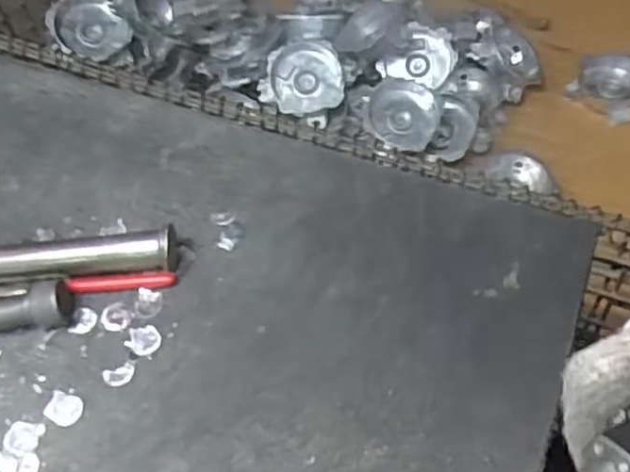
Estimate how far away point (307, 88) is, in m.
1.19
